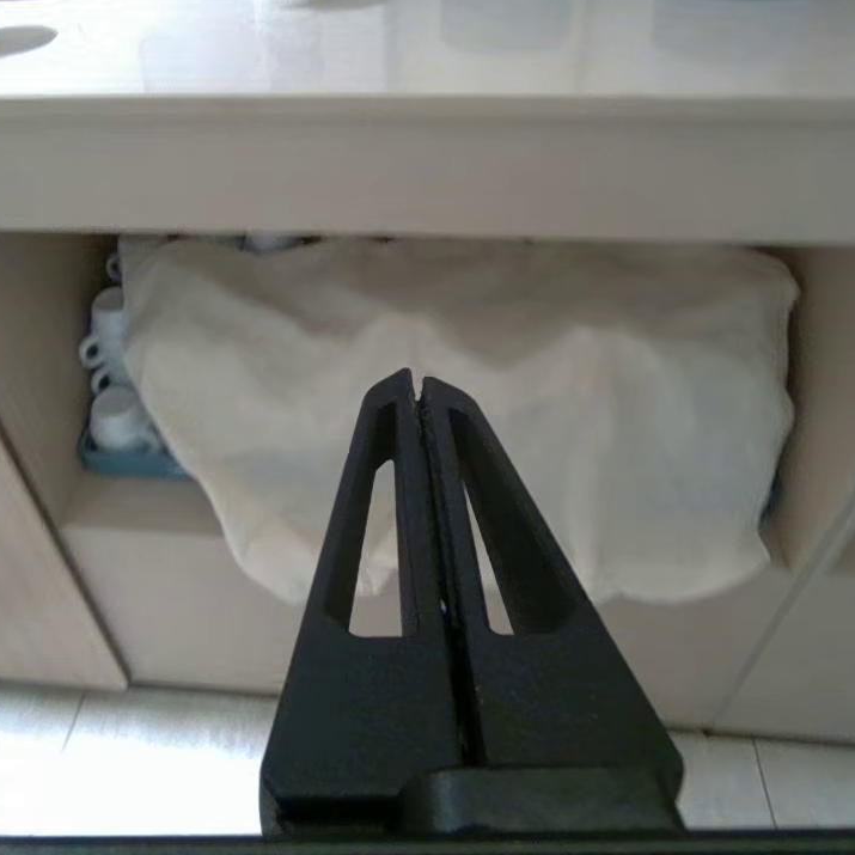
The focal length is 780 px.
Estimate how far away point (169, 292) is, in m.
0.865
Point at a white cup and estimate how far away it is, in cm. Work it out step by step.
Pixel: (123, 432)
Opposite edges: (125, 451), (127, 388)
Apparent size = √((127 - 125)² + (451 - 388)²) = 63 px
True size ≈ 7.4 cm
Depth = focal length · true size / apparent size = 780 · 7.4 / 63 = 91.6 cm
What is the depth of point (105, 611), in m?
1.007
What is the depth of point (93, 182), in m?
0.566
